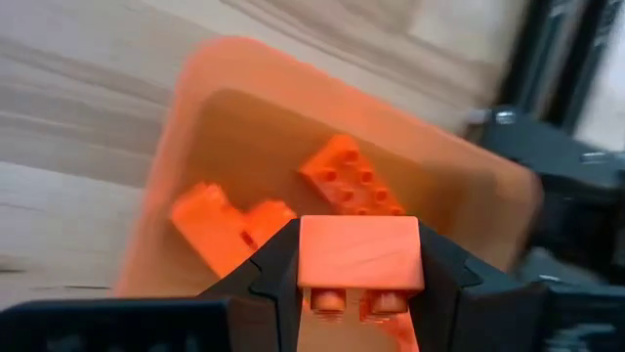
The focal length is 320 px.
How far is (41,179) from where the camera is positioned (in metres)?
0.147

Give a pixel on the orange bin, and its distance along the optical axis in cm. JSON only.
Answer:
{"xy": [196, 89], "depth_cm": 16.4}

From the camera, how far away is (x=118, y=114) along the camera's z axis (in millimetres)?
154

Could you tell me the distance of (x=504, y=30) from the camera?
0.228m

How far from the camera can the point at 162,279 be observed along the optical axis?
0.175m

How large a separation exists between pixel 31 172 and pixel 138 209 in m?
0.047

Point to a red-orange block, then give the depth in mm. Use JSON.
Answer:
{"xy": [360, 256], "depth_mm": 80}

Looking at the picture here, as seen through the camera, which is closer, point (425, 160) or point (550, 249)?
point (550, 249)

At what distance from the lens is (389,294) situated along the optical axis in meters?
0.080

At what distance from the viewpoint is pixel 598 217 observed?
0.560 ft

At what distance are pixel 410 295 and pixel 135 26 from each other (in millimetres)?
166

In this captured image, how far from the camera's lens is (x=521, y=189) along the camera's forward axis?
20.1 cm

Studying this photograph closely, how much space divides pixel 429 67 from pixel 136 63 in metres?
0.174

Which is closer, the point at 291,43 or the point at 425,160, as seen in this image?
the point at 291,43

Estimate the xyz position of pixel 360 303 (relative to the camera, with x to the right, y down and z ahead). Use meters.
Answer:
(0.012, 0.036, 0.090)

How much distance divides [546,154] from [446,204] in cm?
8.5

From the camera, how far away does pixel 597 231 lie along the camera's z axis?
17.2cm

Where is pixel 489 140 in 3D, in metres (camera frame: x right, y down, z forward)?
(0.121, -0.026, 0.223)

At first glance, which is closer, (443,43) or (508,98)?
(443,43)
